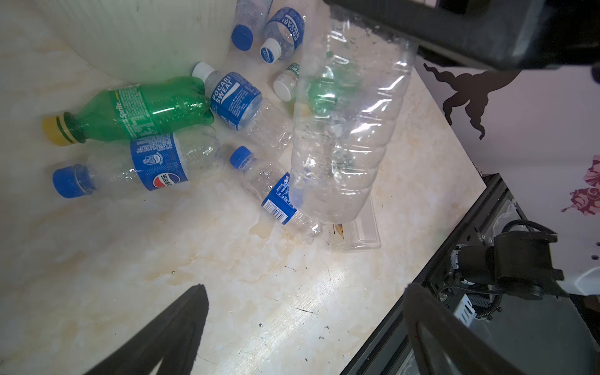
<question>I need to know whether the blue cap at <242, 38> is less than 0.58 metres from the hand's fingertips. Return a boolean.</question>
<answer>true</answer>
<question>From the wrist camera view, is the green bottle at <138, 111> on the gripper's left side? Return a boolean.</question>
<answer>true</answer>
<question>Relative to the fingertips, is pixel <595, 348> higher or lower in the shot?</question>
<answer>lower</answer>
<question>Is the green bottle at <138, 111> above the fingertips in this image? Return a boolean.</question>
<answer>true</answer>
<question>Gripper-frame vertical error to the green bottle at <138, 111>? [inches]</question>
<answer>1.8 inches up</answer>
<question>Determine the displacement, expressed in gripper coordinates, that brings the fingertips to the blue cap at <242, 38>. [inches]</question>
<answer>3.7 inches left, 4.9 inches up, 13.4 inches forward</answer>
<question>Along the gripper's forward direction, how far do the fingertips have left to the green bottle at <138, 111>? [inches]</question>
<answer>7.0 inches</answer>
